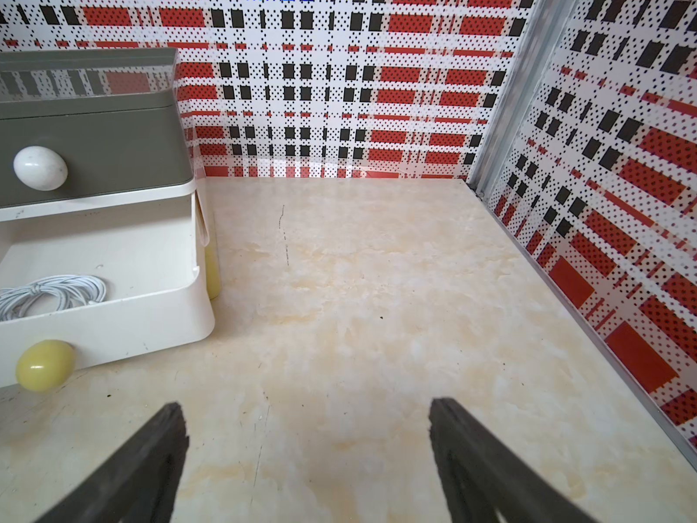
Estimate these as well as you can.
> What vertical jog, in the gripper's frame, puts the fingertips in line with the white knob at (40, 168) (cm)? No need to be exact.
5 cm up
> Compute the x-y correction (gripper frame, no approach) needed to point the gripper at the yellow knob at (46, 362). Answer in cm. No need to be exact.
16 cm left / 5 cm down
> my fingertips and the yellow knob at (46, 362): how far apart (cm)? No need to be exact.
18 cm
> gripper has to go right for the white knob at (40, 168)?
No
